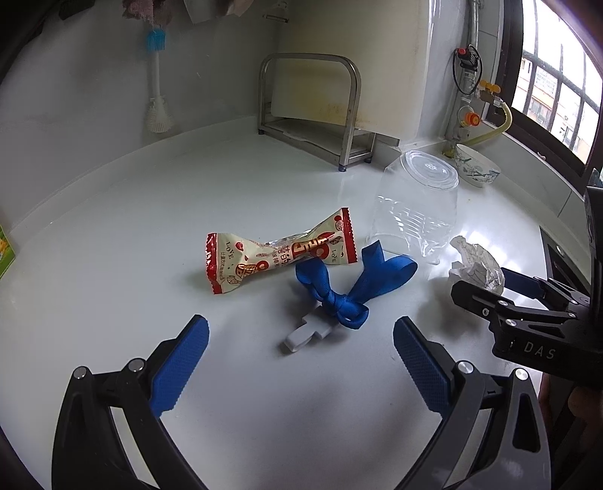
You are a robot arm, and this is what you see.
Is the distance from the camera to the red-and-cream snack wrapper near (279,251) smaller than the distance from the camera to the hanging brush near (156,87)? yes
Work out how far the white clip near (307,334) is from the camera's viewpoint. Close to 143 millimeters.
What depth would a depth sensor at the camera report for the paper near (477,266)? Around 149 millimeters.
How much is the distance from the knotted blue ribbon near (340,303) to the steel rack near (313,113)? About 299 millimeters apart.
